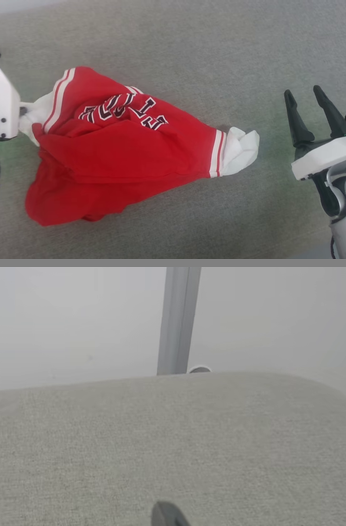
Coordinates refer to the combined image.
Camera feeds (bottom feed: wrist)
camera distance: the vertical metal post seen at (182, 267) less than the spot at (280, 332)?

Yes

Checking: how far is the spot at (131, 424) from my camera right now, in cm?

Approx. 32.7 centimeters

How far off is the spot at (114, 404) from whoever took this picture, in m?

Approx. 0.357 meters

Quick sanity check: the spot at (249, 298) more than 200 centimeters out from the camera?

No

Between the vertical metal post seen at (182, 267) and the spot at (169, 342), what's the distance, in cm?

Approx. 10.9 centimeters

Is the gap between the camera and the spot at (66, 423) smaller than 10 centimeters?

No

